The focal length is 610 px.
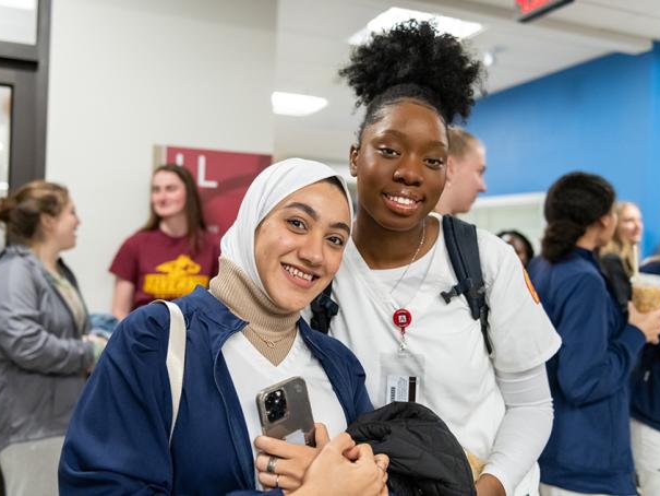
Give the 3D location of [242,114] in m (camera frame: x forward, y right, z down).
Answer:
(3.81, -0.54, -0.83)

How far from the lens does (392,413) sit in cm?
117

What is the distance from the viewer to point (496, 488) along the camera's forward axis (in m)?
1.35

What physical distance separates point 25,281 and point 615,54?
5220 millimetres

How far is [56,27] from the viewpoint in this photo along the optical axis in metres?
3.35

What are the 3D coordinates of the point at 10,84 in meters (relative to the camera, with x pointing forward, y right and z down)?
(3.29, -1.73, -0.88)

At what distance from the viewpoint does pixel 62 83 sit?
3.37m

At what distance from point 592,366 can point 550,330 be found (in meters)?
0.74

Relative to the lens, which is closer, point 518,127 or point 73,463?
point 73,463

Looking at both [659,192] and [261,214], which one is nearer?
[261,214]

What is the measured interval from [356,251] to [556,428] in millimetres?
1226

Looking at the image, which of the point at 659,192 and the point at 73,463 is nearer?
the point at 73,463

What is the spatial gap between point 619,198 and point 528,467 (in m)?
4.63

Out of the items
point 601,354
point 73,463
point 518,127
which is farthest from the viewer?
point 518,127

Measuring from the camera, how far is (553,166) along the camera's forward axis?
241 inches

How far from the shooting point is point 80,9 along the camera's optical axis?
3394mm

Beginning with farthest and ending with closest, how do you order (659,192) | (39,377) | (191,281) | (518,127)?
(518,127) → (659,192) → (191,281) → (39,377)

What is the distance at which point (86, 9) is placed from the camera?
3.41m

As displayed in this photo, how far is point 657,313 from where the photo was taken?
231 cm

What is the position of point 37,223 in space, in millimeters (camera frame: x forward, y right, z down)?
(2664, -1278, -107)

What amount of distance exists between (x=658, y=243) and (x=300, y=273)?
16.6ft

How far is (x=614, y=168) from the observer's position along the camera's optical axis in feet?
18.1

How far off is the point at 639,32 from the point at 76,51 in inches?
170
